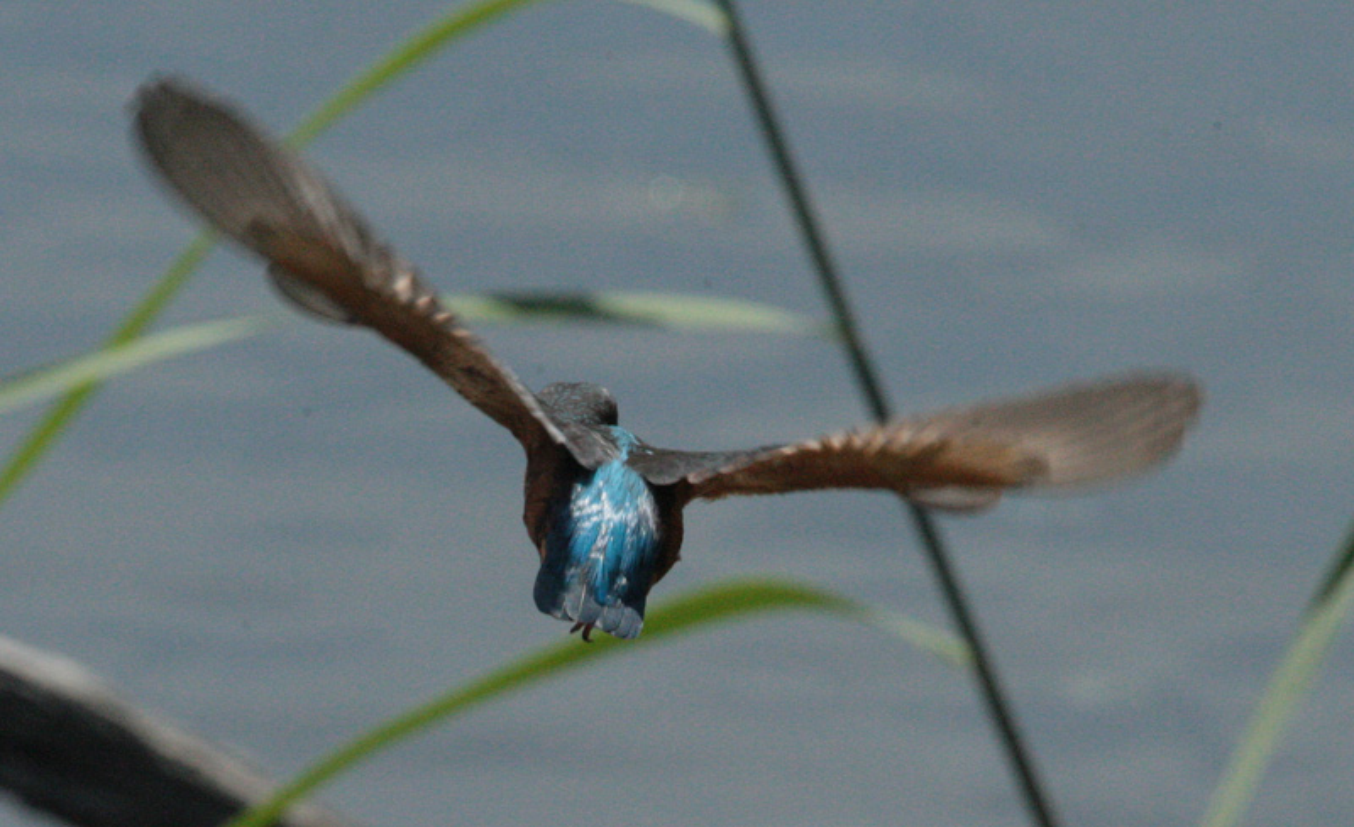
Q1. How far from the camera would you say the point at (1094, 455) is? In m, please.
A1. 0.452 m

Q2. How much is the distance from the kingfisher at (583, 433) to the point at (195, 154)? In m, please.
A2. 0.105 m

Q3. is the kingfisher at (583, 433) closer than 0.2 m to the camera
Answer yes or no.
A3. No

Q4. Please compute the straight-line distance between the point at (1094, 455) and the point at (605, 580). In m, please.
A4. 0.105 m

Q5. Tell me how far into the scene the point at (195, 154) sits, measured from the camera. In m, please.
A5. 0.479 m

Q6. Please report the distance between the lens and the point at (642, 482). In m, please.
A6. 0.505 m

